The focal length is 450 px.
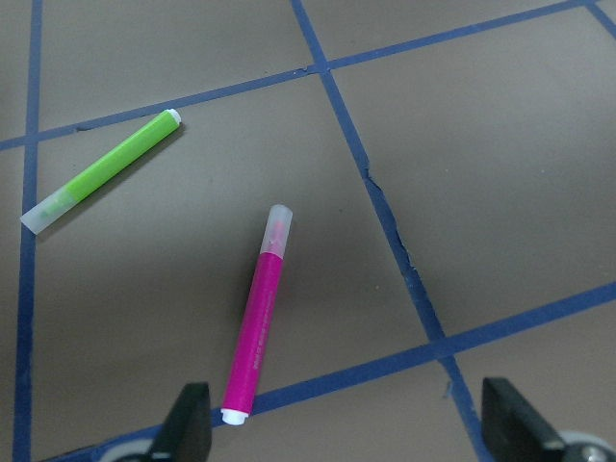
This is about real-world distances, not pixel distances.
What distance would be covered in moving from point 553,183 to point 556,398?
0.142m

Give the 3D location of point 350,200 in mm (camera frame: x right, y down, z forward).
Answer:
(28, -21, 308)

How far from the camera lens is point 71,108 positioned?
0.366 meters

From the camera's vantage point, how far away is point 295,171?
32.2cm

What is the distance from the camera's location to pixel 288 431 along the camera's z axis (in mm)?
241

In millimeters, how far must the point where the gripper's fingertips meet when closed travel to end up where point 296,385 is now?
99

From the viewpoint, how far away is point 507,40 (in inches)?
14.58

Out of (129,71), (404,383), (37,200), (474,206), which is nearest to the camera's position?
(404,383)

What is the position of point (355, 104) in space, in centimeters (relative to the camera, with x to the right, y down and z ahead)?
(3.5, -9.8, 34.8)

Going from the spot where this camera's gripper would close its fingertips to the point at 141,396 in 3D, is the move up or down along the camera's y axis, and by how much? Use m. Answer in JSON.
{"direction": "down", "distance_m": 0.037}

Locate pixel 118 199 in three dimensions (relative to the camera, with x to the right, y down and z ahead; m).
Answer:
(-0.137, -0.022, 0.320)

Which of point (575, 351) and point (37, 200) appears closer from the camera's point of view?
point (575, 351)

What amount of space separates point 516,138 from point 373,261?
5.66 inches

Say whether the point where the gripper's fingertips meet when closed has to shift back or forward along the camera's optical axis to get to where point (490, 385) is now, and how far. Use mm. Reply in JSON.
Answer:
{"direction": "back", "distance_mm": 21}

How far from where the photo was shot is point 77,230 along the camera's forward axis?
12.21 inches

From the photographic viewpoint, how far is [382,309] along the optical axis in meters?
0.270

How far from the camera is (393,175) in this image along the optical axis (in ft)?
1.033

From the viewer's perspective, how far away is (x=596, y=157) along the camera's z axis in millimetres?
311

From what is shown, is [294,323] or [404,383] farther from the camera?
[294,323]

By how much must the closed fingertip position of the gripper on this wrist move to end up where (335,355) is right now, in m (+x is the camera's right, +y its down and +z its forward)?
(0.003, 0.014, 0.099)

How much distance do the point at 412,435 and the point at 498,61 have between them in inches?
11.48

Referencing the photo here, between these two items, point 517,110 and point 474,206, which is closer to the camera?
point 474,206

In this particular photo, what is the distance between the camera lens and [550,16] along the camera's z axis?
0.381 metres

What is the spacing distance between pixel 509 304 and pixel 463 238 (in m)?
0.049

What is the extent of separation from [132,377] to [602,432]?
0.844ft

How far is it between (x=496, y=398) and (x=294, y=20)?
36.3 centimetres

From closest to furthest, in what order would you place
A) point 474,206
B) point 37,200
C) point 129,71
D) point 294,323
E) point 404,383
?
point 404,383
point 294,323
point 474,206
point 37,200
point 129,71
